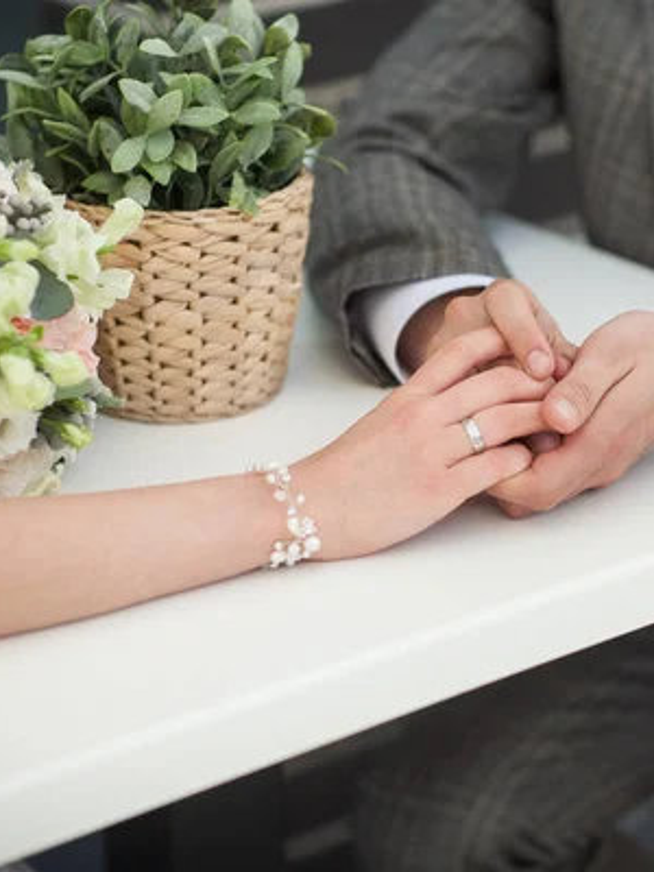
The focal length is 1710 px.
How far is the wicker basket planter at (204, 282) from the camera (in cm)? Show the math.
Opposite edges: (305, 171), (114, 413)
Physical size ≈ 21.4 cm
Size in the image = √((305 − 114)² + (413 − 171)²) = 308 px
Depth = focal length × physical size / size in the image = 1710 × 21.4 / 308 = 118.8 cm
